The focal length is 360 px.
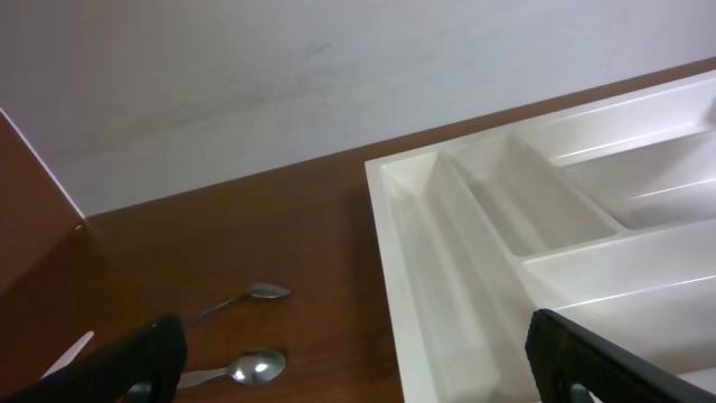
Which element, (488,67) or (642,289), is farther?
(488,67)

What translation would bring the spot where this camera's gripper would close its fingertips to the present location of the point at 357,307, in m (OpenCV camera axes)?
(-0.001, 0.059, 0.225)

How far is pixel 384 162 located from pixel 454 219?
4.36 inches

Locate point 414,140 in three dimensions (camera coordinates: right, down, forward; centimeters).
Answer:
(8.8, -9.9, 58.2)

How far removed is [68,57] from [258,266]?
434 mm

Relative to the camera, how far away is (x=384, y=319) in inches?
11.89

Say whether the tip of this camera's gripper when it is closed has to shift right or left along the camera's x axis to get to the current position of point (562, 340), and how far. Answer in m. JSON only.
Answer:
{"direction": "right", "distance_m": 0.046}

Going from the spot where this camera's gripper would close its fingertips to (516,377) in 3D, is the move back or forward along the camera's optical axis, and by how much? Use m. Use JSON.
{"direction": "forward", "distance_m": 0.146}

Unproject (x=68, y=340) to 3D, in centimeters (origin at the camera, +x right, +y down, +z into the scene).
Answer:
(-30.7, 14.6, 37.9)

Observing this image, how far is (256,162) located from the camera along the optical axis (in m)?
0.611

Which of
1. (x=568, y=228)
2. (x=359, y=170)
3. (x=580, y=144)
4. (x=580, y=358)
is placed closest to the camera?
(x=580, y=358)

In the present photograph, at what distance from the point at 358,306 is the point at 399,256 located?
66 millimetres

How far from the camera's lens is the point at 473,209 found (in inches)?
12.74

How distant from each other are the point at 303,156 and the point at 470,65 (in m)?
0.301

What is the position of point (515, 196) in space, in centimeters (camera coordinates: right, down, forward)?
(17.2, -0.7, 40.2)

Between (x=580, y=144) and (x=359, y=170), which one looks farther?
(x=359, y=170)

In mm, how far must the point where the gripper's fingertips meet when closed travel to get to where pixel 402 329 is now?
147

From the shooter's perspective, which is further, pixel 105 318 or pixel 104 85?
pixel 104 85

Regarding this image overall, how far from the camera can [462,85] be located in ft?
1.873

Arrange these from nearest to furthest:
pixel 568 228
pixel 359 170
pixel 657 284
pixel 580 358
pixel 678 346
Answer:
pixel 580 358, pixel 678 346, pixel 657 284, pixel 568 228, pixel 359 170

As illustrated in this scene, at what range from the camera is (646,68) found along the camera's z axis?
1.873ft

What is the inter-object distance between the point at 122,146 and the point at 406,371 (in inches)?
23.26

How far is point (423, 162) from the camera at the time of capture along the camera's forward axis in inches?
16.88

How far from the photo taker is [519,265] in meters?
0.257

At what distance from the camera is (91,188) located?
621mm

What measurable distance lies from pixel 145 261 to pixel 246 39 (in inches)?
13.21

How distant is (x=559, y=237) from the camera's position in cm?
33.0
